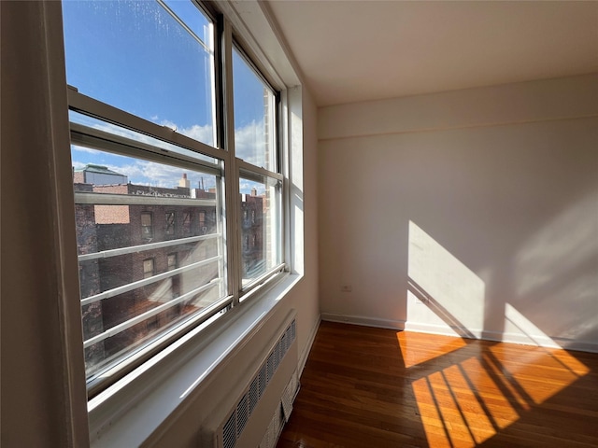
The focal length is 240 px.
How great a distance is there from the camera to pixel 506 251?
250cm

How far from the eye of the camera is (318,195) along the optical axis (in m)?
2.99

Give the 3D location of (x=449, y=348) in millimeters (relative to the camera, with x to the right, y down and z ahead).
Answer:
(1526, 1262, 2438)

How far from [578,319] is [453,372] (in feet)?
4.87

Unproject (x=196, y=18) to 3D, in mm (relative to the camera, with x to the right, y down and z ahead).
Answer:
(-498, -1003, 1173)

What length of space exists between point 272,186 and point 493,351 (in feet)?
8.84

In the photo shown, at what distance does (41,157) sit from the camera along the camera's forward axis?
406 millimetres

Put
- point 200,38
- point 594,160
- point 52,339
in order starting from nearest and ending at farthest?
point 52,339 < point 200,38 < point 594,160

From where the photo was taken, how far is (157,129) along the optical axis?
0.87m

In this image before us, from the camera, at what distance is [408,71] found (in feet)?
7.01

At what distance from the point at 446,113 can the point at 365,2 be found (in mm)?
1637

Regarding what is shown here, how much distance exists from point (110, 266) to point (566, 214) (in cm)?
357

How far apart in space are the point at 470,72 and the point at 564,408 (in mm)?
2732

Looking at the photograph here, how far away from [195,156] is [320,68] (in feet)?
5.09

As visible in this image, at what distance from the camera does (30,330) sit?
394 mm

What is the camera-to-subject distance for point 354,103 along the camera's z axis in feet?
9.07

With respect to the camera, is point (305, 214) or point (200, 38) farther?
point (305, 214)

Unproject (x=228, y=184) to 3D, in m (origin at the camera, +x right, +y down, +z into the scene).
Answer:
(-0.38, -0.21, 1.29)

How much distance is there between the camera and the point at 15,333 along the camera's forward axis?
37cm

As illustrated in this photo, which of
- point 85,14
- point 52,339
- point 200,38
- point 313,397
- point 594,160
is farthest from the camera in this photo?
point 594,160

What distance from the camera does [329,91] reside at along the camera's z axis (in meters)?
2.49

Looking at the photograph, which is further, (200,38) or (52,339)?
(200,38)

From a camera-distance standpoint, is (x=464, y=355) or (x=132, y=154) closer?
(x=132, y=154)
